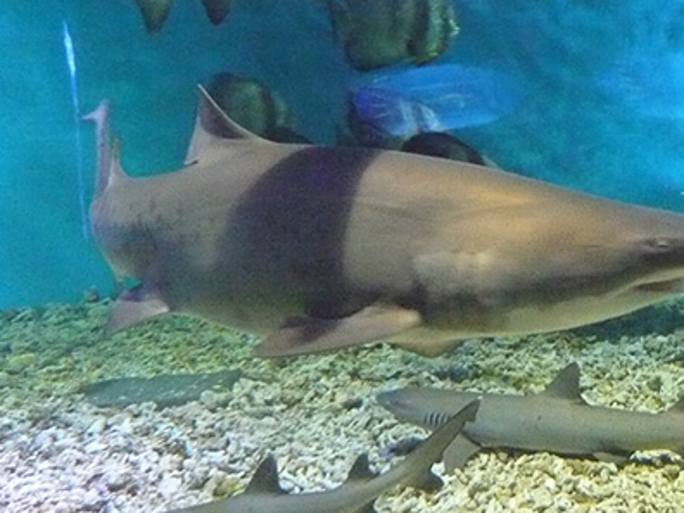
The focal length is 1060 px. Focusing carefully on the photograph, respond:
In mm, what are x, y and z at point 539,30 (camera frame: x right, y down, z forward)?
(2195, -2511, 11643)

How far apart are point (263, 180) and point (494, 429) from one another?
1.84 meters

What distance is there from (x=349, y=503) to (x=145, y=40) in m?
10.1

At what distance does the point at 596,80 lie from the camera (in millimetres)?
11908

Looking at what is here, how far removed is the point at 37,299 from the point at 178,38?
3.75m

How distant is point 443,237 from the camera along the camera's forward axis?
2155 mm

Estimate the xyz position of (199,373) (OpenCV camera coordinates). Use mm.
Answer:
(-785, 655, 6009)

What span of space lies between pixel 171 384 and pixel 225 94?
8.50ft

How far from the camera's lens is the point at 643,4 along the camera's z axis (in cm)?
1189

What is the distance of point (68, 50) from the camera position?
1330cm

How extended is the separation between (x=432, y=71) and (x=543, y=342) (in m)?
3.03

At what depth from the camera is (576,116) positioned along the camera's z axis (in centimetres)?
1189

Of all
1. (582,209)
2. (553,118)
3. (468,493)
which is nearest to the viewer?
(582,209)

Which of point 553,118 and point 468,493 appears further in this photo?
point 553,118

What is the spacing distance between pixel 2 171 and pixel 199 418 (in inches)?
392

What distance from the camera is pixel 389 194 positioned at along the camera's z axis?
2.26m

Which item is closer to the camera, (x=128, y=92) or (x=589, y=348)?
(x=589, y=348)

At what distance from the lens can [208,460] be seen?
4371 millimetres

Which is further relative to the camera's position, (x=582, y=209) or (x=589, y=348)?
(x=589, y=348)

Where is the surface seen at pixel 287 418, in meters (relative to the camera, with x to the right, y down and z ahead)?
(-0.24, 0.73, 4.79)

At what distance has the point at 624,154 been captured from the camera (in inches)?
481

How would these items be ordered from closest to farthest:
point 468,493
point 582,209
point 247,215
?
point 582,209, point 247,215, point 468,493

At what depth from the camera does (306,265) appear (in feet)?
7.50
